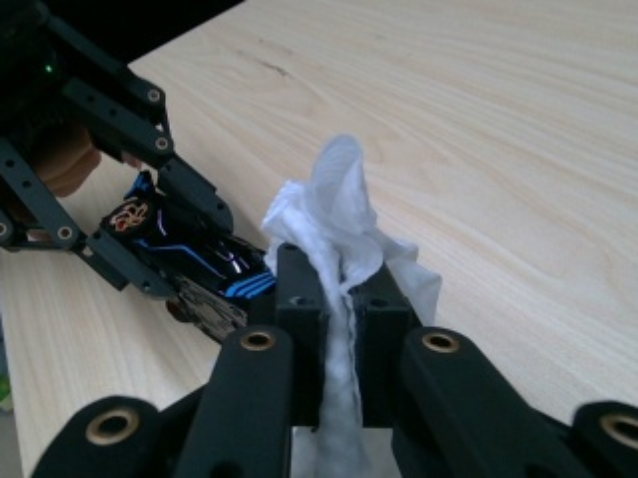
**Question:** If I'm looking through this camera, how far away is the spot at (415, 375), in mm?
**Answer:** Roughly 65 mm.

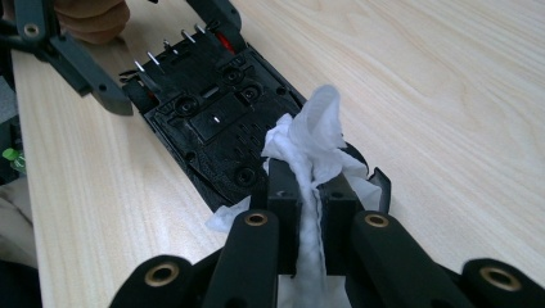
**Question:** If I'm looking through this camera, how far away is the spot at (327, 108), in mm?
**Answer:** Roughly 94 mm.

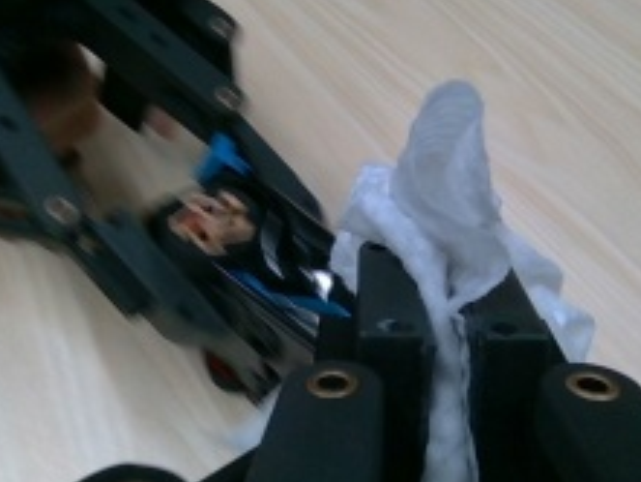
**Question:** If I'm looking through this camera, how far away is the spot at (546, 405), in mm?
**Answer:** Roughly 66 mm.

